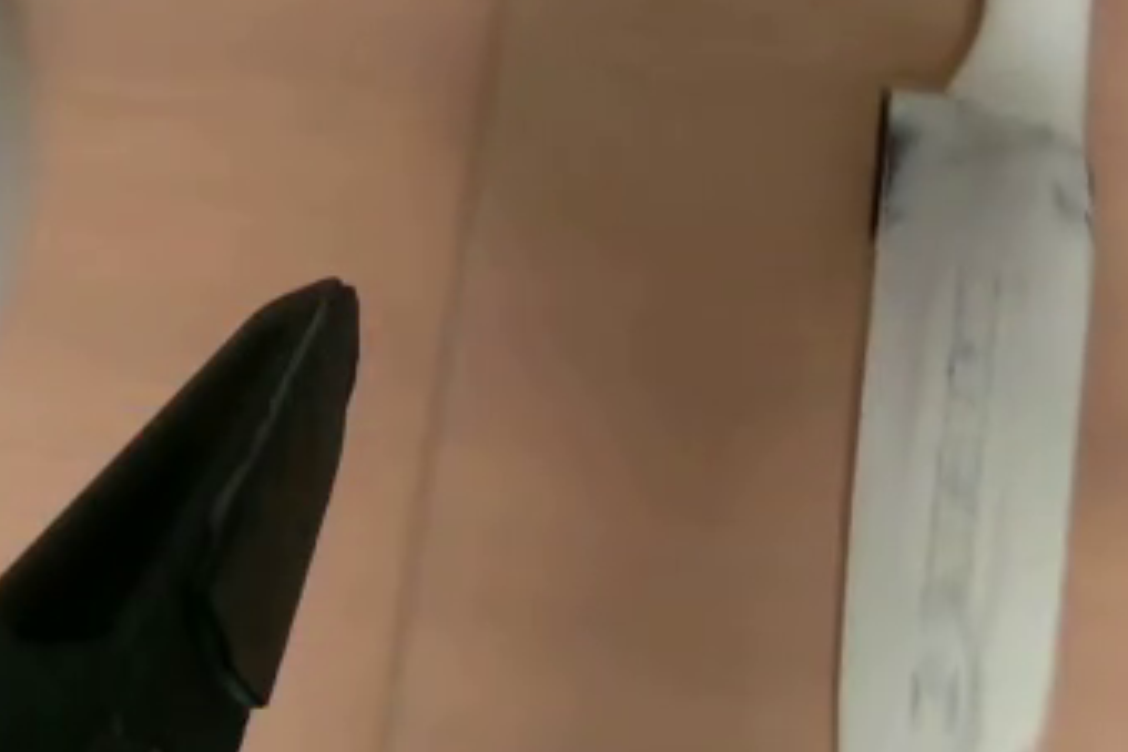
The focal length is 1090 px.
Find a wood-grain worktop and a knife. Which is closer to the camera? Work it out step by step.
Wood-grain worktop: at (640, 81), depth: about 25.3 cm
Knife: at (969, 514), depth: about 21.6 cm
Depths: 21.6 < 25.3
Closer to the camera: knife
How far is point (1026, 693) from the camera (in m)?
0.212
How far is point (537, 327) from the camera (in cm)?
24.1
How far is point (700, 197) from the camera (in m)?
0.247
